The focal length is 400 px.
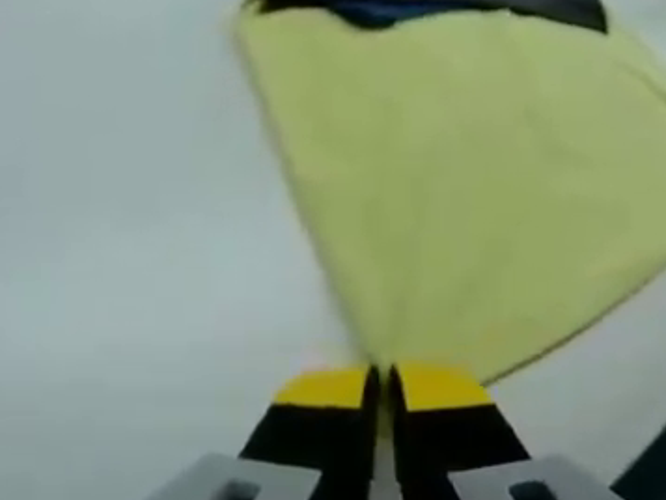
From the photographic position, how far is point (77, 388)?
0.116 meters

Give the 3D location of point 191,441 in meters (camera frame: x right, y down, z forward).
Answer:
(-0.048, 0.064, 0.114)

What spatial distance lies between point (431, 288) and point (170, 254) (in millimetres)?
98

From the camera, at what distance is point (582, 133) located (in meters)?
0.188

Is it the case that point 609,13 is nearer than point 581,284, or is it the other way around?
point 581,284

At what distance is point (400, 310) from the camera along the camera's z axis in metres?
0.139

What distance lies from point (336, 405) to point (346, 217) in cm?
8.0

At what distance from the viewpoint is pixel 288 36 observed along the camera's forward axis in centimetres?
20.0

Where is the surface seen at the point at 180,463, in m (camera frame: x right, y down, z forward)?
(-0.052, 0.071, 0.111)

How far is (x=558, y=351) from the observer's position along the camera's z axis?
0.134m

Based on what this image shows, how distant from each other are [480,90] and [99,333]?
0.706ft

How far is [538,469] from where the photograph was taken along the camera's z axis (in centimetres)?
5.9

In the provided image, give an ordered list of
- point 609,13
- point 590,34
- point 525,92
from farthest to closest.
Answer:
point 609,13 > point 590,34 > point 525,92

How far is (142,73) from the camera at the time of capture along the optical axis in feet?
0.602

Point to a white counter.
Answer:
(28, 226)

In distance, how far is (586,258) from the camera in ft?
0.499

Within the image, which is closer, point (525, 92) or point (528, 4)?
point (525, 92)

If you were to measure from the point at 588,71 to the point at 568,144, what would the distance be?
3.72 inches
